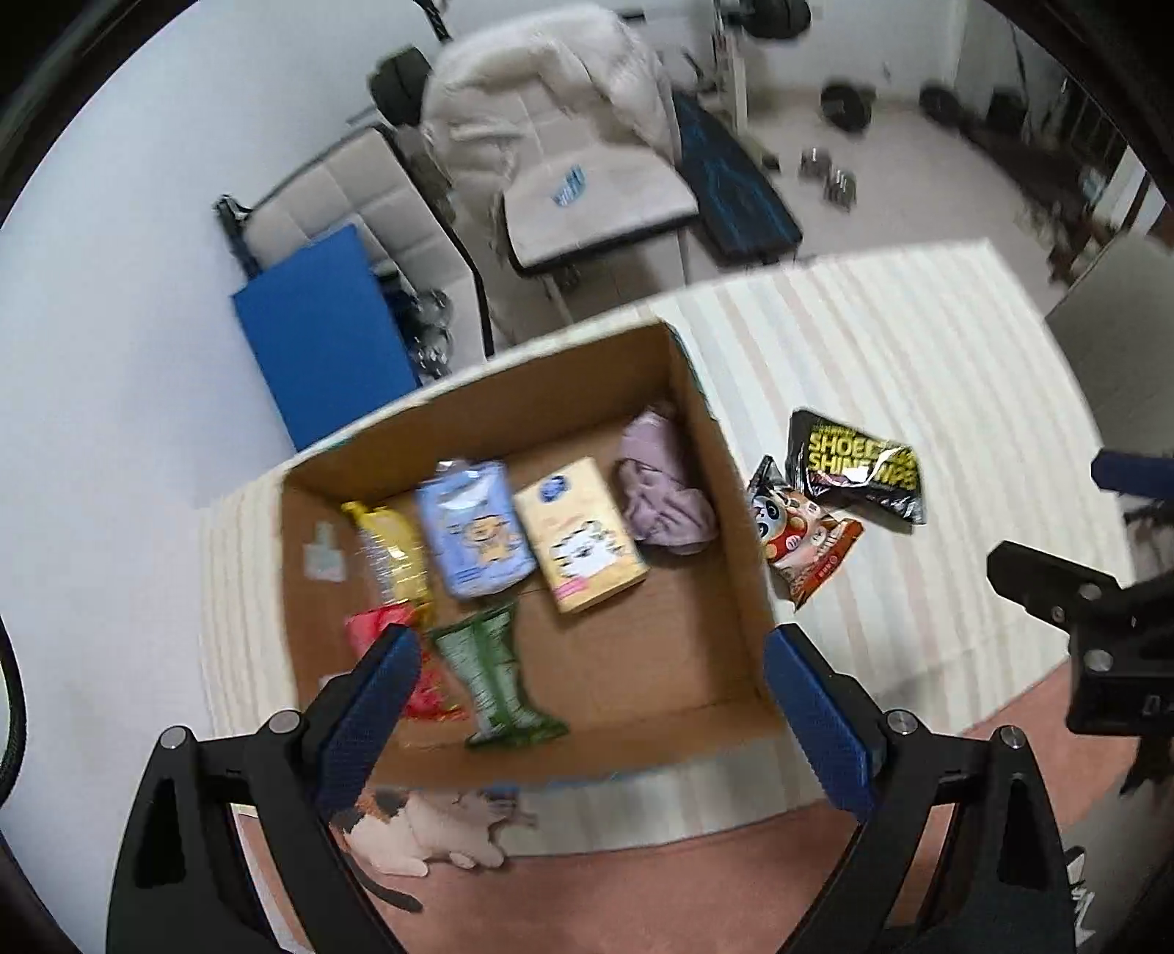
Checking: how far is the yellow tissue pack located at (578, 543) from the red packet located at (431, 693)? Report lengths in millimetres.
187 mm.

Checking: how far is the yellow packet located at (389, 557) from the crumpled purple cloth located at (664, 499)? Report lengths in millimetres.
225 mm.

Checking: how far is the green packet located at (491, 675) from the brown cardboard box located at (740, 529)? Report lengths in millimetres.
194 mm.

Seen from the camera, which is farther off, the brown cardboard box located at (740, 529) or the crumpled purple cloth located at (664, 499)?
The crumpled purple cloth.

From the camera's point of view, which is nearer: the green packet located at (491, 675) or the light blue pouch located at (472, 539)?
The green packet.

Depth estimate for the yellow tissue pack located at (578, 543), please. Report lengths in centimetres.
30.0 cm.

